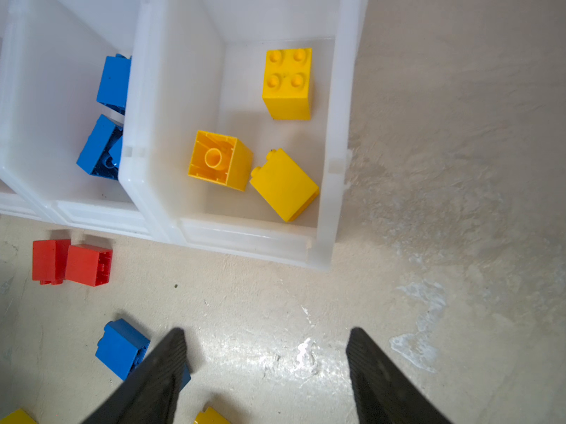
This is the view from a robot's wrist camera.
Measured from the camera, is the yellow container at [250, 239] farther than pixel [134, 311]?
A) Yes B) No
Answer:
B) No
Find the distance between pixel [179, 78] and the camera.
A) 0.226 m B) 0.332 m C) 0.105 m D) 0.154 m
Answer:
D) 0.154 m
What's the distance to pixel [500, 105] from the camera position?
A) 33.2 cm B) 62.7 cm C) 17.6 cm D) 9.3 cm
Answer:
C) 17.6 cm
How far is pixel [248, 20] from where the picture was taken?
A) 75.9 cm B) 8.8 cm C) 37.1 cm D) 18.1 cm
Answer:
D) 18.1 cm
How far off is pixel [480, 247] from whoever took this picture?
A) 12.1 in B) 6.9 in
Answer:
B) 6.9 in
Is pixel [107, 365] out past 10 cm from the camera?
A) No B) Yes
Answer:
B) Yes
